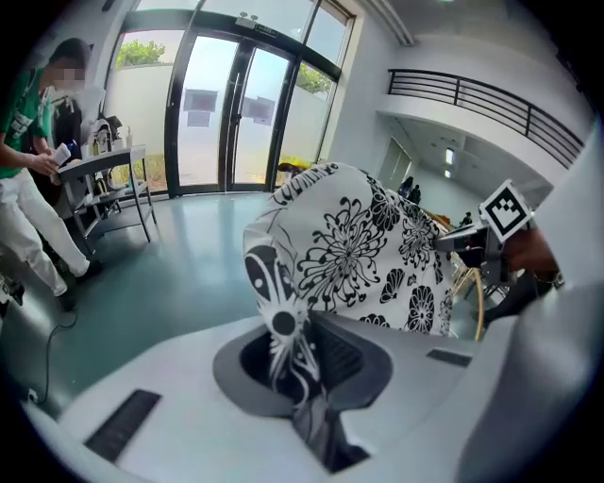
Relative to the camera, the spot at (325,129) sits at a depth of 237.8 cm.
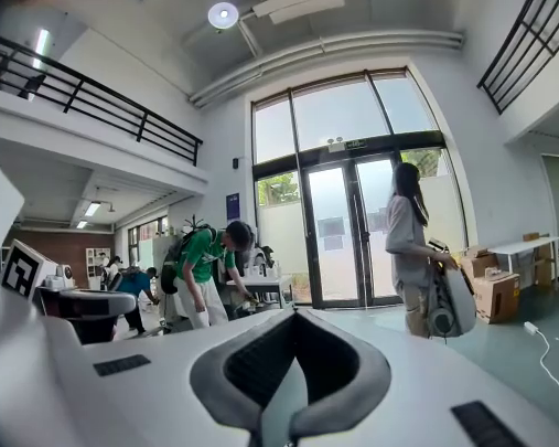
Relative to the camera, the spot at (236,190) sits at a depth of 302.2 cm.
